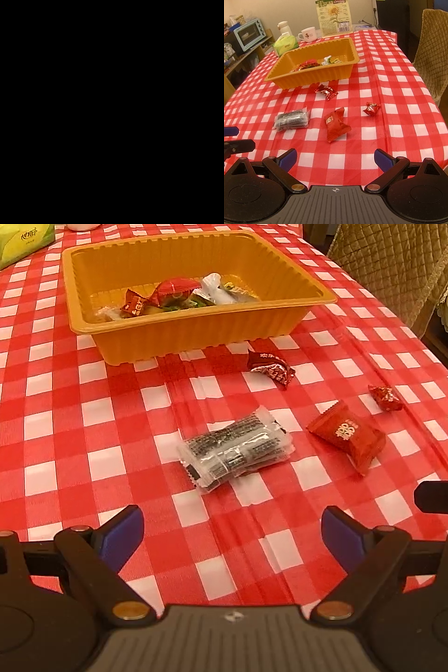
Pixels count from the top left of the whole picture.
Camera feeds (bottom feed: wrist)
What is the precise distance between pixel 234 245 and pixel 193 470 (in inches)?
14.39

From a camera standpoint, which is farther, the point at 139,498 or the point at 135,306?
the point at 135,306

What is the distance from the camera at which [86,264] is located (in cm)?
37.7

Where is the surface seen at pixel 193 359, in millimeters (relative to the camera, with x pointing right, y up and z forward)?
(-31, 89, 343)

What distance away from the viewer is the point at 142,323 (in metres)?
0.27

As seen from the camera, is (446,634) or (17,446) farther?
(17,446)

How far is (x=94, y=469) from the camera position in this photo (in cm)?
26.1

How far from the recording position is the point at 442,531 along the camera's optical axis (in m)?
0.26

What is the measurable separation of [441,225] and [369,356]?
650 millimetres

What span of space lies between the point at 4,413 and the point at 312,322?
0.38 metres

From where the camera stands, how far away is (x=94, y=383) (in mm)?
315

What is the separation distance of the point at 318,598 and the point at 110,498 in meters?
0.17

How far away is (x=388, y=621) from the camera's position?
0.05 meters

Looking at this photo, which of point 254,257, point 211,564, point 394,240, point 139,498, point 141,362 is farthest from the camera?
point 394,240

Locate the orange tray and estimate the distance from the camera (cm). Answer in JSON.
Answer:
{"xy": [195, 336], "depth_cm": 33.2}

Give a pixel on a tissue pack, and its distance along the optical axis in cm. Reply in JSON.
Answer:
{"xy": [13, 236], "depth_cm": 43.0}

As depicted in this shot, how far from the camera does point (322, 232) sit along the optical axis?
255.9 cm

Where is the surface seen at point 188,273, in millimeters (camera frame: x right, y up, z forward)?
(-52, 245, 446)

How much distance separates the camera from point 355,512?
261 millimetres
